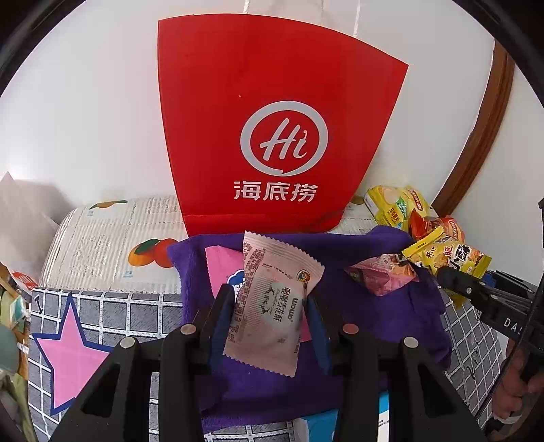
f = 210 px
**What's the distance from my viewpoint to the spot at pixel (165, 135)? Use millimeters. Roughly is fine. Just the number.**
157

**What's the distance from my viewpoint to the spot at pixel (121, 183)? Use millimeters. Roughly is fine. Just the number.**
291

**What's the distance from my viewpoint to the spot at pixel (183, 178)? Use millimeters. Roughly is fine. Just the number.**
200

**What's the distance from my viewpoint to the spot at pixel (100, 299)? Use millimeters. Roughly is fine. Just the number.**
193

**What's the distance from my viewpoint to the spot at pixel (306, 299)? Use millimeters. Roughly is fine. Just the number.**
109

